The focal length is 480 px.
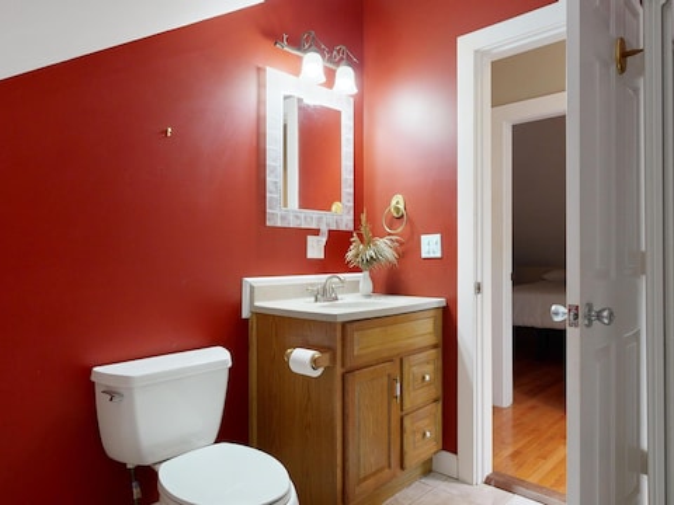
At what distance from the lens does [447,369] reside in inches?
89.4

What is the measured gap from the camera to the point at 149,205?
73.5 inches

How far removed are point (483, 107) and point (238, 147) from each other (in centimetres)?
115

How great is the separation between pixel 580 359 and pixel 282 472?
907 millimetres

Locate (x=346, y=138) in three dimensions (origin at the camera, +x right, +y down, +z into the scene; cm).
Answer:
(5, -61, 255)

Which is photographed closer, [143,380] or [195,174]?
[143,380]

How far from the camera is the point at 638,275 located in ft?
4.92

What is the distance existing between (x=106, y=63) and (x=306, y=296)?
126 cm

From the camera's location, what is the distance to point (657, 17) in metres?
1.53

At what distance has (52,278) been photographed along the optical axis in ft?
5.37

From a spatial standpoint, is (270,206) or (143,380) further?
(270,206)

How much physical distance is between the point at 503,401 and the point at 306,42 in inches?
99.7

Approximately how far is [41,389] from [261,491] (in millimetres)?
842

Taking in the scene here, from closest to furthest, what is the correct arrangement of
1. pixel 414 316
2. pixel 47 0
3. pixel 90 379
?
pixel 47 0 < pixel 90 379 < pixel 414 316

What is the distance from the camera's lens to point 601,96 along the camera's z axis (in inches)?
50.6

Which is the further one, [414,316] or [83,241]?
[414,316]

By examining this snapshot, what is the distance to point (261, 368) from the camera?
6.81 feet

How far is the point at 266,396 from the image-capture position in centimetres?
205

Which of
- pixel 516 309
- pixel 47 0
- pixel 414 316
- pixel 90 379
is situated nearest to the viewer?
pixel 47 0

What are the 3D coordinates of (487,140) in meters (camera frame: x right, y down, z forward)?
(0.72, -0.53, 2.23)

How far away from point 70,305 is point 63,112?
65 cm

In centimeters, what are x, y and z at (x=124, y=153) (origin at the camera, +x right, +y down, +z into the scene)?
(-78, -37, 180)

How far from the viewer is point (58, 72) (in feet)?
5.39
